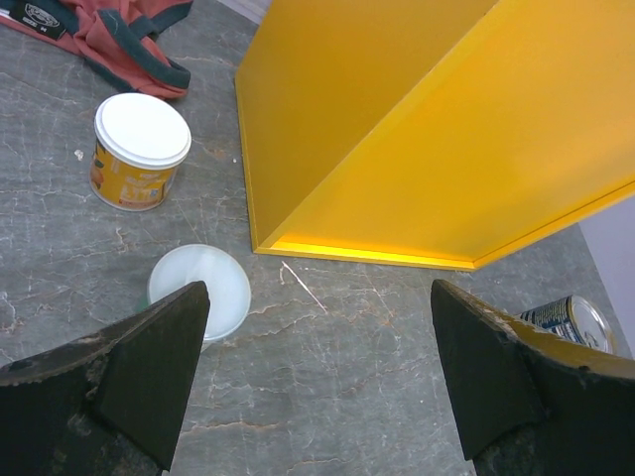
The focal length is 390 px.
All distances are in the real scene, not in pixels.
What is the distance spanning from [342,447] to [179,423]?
0.256 m

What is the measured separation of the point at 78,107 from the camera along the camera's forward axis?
1.128 feet

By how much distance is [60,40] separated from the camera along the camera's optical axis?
0.357 m

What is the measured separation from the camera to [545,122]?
277mm

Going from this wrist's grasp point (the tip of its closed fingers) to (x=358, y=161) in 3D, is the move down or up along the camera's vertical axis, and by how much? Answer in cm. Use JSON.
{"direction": "up", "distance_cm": 7.2}

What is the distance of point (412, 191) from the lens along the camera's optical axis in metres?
0.338

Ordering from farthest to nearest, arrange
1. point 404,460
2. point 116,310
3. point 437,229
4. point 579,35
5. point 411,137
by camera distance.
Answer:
point 437,229, point 404,460, point 116,310, point 411,137, point 579,35

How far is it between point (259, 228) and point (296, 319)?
3.67 inches

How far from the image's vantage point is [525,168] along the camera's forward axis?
0.334 m

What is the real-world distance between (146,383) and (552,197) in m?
0.424

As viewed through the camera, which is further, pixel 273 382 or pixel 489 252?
pixel 489 252

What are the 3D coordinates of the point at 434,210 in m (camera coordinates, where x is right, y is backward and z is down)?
(0.109, -0.380, -0.026)

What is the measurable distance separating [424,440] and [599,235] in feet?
2.507

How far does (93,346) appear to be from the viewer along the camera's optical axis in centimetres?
8.6

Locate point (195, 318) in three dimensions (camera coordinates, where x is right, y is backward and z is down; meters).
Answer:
(-0.044, -0.134, 0.028)

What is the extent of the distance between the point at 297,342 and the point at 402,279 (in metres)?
0.176

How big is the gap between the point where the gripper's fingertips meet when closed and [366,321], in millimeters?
277

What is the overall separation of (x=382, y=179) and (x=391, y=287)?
0.184m

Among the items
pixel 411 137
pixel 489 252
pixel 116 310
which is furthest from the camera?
pixel 489 252

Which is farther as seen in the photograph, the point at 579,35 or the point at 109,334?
the point at 579,35

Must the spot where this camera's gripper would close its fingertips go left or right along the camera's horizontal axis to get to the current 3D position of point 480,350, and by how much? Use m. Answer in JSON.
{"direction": "right", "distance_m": 0.043}

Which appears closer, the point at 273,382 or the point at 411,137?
the point at 411,137

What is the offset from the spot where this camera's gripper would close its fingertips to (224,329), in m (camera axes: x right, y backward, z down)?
(-0.062, -0.103, 0.041)

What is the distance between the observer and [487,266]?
1.955ft

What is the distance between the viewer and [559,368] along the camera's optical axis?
67mm

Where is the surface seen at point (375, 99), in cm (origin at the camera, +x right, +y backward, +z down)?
(3.3, -24.3, -8.7)

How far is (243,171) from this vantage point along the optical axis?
0.415 metres
